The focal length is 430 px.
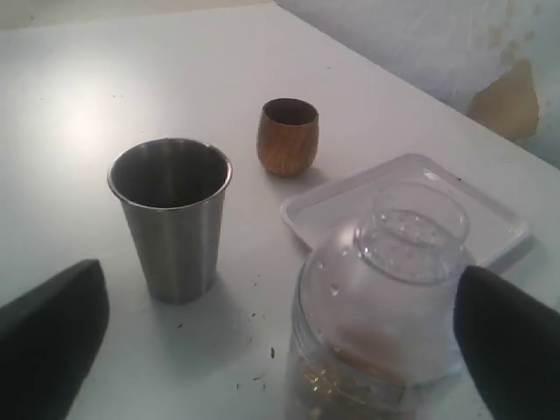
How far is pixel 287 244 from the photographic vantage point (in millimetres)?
448

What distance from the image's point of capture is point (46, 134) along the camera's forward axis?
577mm

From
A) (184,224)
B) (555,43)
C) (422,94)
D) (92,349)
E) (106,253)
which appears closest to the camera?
(92,349)

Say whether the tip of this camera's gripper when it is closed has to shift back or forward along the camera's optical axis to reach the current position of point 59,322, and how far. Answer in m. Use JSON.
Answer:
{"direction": "back", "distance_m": 0.024}

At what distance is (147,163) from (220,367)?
171 mm

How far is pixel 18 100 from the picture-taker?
64.4cm

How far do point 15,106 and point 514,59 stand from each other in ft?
2.383

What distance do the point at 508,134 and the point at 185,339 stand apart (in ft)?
1.879

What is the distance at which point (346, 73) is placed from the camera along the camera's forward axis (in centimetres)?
80.5

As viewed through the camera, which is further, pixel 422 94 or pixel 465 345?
pixel 422 94

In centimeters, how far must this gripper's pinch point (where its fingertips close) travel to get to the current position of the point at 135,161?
25.1

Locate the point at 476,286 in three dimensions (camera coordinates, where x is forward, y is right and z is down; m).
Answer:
(0.110, 0.050, 0.024)

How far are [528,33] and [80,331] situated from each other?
0.688 meters

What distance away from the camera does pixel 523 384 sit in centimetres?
9.2

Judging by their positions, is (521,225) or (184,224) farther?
(521,225)

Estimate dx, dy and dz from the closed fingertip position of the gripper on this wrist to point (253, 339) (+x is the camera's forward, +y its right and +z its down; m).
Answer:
(0.238, -0.023, 0.089)

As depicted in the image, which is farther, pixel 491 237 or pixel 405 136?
pixel 405 136

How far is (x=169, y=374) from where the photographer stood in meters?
0.332

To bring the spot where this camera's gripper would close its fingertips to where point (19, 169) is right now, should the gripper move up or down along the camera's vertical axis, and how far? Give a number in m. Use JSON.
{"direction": "up", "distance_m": 0.059}

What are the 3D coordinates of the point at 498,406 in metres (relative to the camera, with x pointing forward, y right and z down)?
(0.101, 0.051, 0.050)

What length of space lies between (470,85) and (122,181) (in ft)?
1.949

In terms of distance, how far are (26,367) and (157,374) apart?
27.1 cm

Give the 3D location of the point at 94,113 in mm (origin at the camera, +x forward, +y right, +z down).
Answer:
(628, -267, -112)

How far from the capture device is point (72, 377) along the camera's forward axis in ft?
0.336

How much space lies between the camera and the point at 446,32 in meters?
0.716

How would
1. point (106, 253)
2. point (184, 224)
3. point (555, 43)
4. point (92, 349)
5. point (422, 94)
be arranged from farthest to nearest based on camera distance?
point (422, 94) > point (555, 43) > point (106, 253) > point (184, 224) > point (92, 349)

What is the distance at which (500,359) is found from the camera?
0.329 feet
